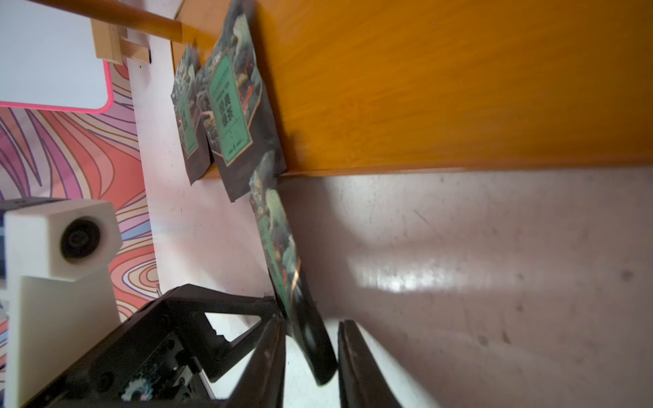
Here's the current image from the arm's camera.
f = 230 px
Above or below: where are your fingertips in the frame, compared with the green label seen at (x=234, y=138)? below
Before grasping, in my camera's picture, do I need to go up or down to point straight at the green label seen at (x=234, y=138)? up
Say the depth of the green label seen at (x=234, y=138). about 13.4 centimetres
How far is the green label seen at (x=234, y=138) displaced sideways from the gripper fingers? left 4.9 centimetres
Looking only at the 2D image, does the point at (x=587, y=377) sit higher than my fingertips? no
